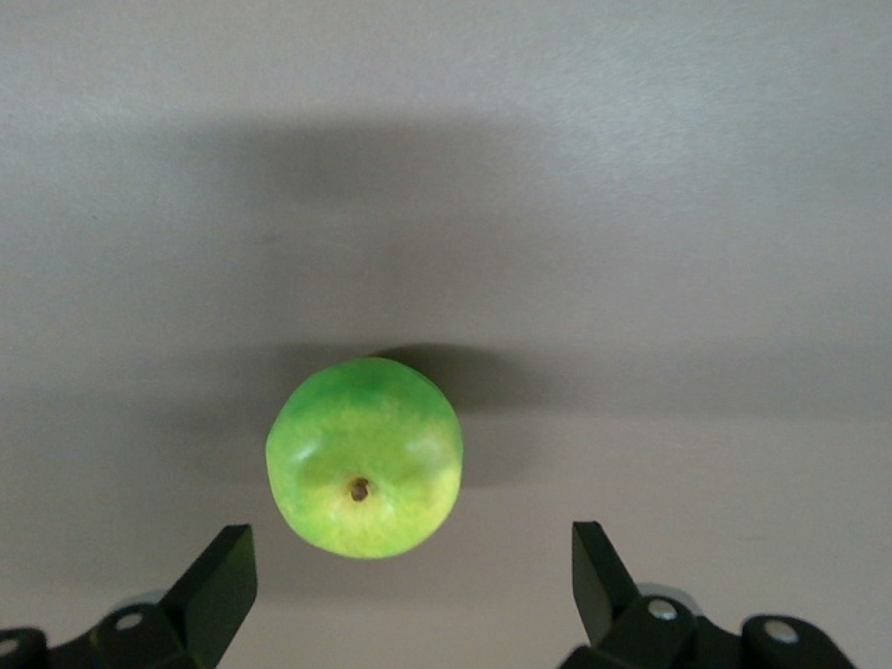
Input: Could you estimate how far the apple at (364,445) is from the camera (centimetres)? Digits only.
Output: 19.9
Input: How wide is the apple at (364,445) from the gripper's point of view (centimetres)? Digits only.
Output: 7.7
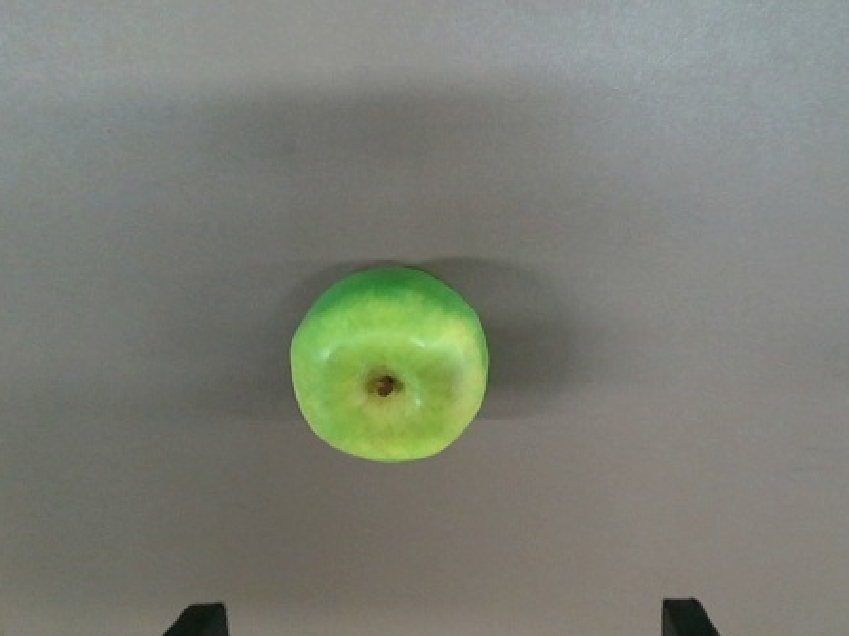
Input: Could you estimate how far the apple at (390,357) is from the camera (centimetres)? Digits only.
Output: 28.1
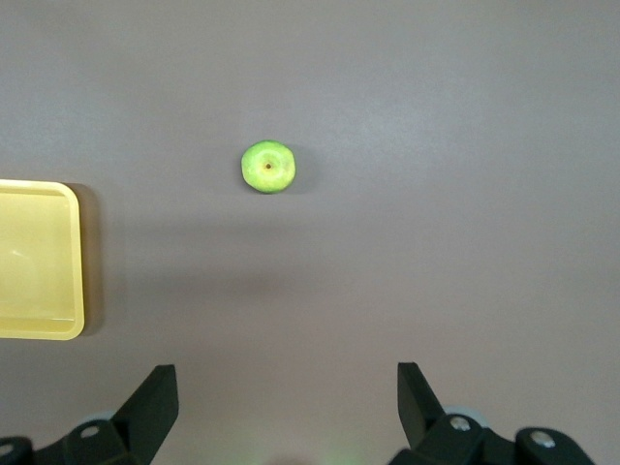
Input: Could you estimate how far the apple at (267,164) is from the camera (centimetres)? Digits only.
Output: 54.2
